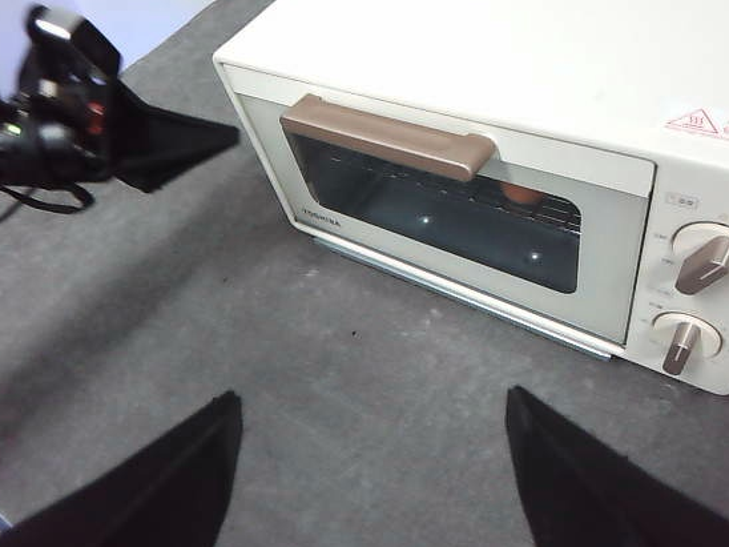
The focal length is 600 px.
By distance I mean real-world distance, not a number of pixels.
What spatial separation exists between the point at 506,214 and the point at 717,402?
20.6cm

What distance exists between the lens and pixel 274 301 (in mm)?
529

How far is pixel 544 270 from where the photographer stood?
45.9 cm

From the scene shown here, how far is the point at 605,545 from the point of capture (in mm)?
80

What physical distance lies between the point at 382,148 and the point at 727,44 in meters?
0.180

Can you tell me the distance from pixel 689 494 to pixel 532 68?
0.266 m

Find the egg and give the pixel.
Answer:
(523,193)

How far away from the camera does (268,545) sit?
39.7 centimetres

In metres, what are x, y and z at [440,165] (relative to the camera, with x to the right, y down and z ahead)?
(0.040, -0.057, 0.314)

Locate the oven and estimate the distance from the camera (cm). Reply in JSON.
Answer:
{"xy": [494, 67], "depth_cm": 32.8}

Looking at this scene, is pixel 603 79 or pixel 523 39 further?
pixel 523 39

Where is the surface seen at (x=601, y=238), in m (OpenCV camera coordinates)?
(0.129, -0.019, 0.326)

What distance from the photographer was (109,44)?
1.285 feet

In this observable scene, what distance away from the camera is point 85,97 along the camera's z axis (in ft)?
1.259

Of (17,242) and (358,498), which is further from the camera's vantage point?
(17,242)

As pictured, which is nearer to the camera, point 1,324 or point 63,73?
point 63,73

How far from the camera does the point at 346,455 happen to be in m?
0.424

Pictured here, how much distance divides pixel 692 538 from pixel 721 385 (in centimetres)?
33.6

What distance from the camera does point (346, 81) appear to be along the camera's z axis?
1.156 feet
